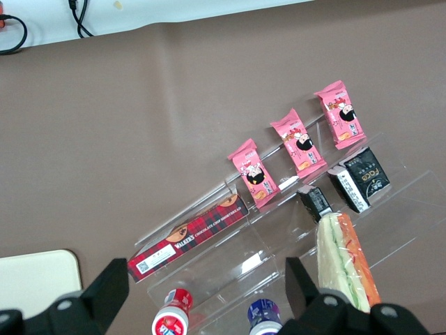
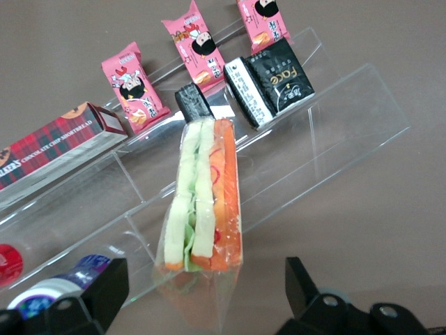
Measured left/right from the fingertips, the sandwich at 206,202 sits 5 mm left.
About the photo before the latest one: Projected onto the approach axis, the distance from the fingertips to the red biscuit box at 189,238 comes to 302 mm.
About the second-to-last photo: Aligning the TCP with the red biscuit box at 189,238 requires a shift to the left.
